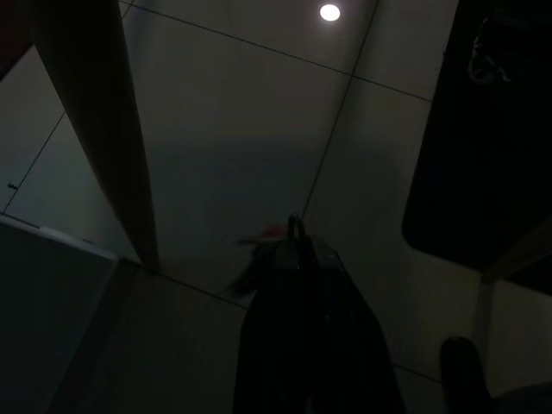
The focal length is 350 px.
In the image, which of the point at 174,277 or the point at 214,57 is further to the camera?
the point at 214,57

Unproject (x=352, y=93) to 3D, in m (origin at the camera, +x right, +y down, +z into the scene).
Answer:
(0.174, -0.262, 0.775)

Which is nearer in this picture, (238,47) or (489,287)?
(489,287)

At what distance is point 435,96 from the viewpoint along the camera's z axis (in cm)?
77.1

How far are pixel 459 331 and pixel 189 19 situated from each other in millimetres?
890

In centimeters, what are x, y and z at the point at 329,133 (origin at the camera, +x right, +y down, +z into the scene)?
(11.7, -16.4, 74.2)

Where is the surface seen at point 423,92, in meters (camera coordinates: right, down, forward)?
(0.340, -0.267, 0.781)

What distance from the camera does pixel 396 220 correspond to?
2.218 feet

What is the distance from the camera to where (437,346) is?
23.82 inches

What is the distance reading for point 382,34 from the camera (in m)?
0.820

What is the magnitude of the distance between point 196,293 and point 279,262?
0.570 meters

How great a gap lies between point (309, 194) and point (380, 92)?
0.304 metres

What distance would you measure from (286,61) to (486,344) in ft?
2.320

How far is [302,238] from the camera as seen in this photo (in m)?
0.098

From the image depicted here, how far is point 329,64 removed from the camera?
2.606 feet

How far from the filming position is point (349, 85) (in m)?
0.780

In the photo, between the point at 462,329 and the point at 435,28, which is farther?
the point at 435,28

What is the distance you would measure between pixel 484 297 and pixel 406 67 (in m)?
0.528

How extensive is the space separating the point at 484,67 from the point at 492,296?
522mm

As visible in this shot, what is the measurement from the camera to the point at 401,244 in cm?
66.0

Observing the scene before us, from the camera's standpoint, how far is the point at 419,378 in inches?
23.44
